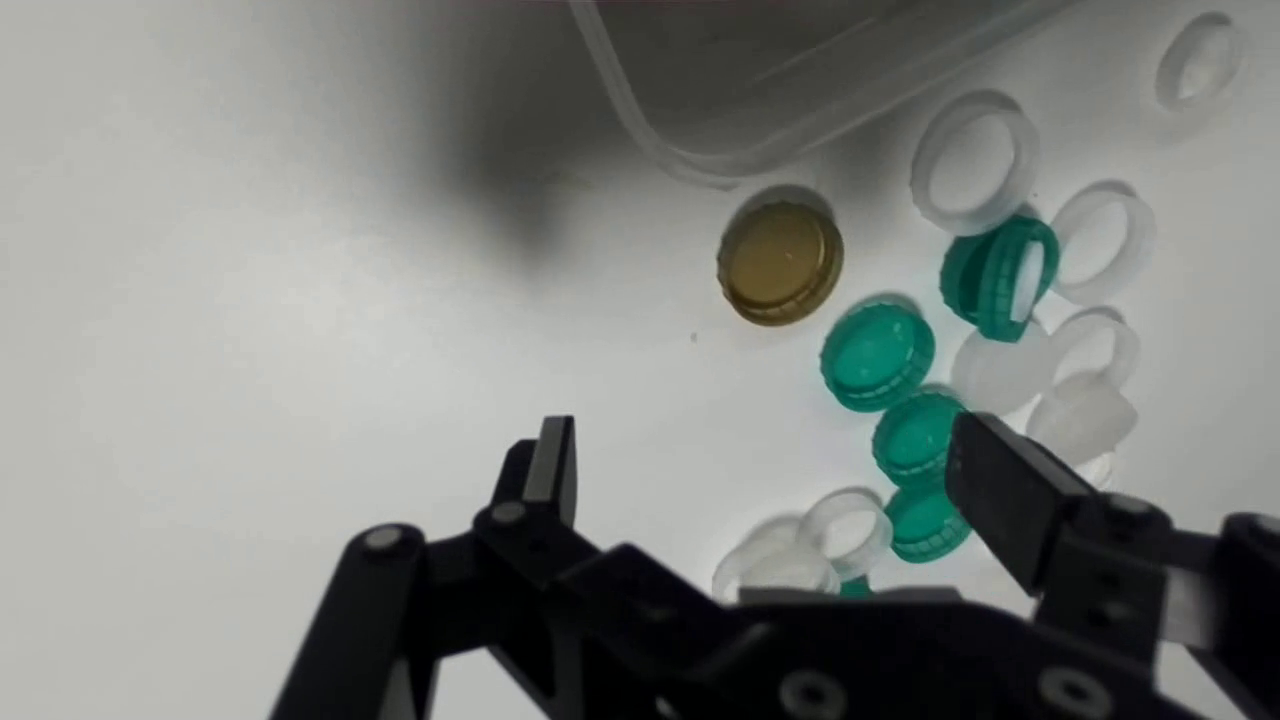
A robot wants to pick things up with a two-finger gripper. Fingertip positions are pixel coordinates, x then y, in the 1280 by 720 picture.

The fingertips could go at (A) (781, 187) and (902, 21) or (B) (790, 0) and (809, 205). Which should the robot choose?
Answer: B

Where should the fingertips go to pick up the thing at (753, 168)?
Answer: [[740, 46], [829, 180]]

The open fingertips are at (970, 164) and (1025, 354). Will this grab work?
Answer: Yes

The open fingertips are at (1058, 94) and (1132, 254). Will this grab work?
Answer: No

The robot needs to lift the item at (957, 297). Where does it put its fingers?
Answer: [[945, 347], [1049, 188]]

